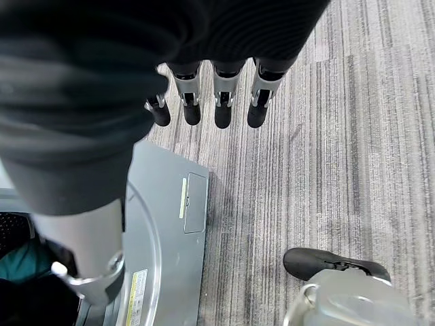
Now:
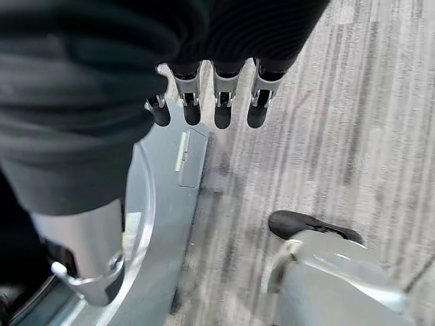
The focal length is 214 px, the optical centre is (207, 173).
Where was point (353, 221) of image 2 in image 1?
[372, 253]
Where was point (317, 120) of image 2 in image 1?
[312, 151]
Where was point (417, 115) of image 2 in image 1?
[412, 135]
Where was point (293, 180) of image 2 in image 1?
[301, 214]
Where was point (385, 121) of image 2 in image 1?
[381, 146]
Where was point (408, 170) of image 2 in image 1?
[417, 192]
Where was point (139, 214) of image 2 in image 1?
[145, 272]
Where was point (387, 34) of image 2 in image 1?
[364, 65]
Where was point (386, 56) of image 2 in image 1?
[367, 84]
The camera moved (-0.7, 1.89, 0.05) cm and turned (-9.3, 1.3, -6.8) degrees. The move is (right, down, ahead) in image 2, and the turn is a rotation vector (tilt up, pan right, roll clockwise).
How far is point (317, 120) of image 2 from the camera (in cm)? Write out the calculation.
Match in image 1: (312, 151)
Lens distortion: small
Without the rotation = (312, 151) rotated by (9.3, -1.3, 6.8) degrees = (313, 128)
Disparity in y = 128 - 120 = 8 px, too small to triangulate
Depth by eye ≈ 50.2 cm
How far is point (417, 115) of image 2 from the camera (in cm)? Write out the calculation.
Match in image 1: (412, 135)
Lens distortion: small
Without the rotation = (412, 135) rotated by (9.3, -1.3, 6.8) degrees = (415, 124)
Disparity in y = 124 - 115 = 9 px, too small to triangulate
Depth by eye ≈ 43.5 cm
